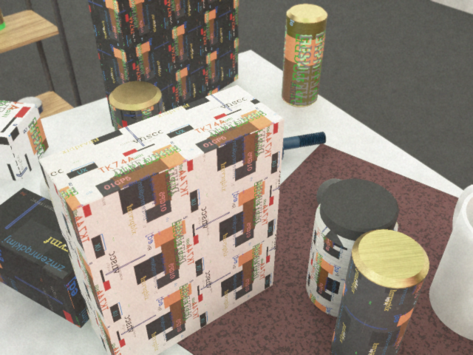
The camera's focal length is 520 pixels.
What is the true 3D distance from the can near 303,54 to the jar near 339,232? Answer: around 348 mm
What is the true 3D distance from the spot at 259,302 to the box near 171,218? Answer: around 170 mm
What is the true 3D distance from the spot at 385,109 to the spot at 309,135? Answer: around 1758 mm
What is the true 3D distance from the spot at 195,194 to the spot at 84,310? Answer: around 185 mm
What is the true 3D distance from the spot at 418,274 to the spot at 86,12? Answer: around 3090 mm
